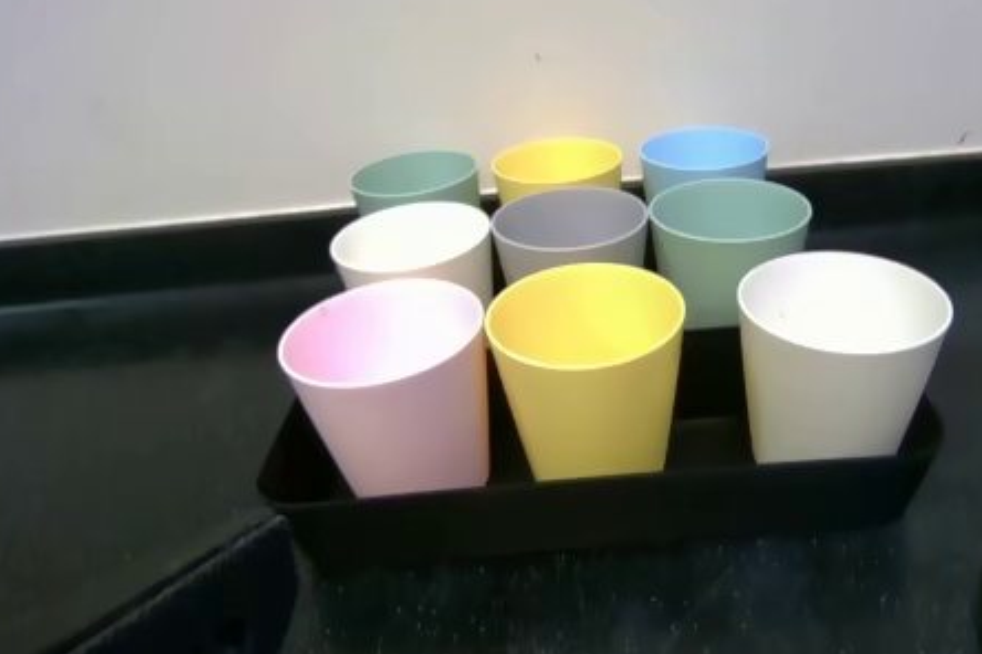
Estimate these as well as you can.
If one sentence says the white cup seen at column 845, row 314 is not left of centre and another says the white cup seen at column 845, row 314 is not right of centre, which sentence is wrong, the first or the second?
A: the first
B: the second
B
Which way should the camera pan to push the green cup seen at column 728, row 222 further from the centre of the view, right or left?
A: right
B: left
B
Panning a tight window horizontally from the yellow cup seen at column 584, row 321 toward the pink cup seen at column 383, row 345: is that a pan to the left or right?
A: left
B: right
A
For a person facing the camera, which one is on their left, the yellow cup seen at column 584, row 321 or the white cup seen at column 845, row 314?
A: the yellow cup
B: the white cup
B
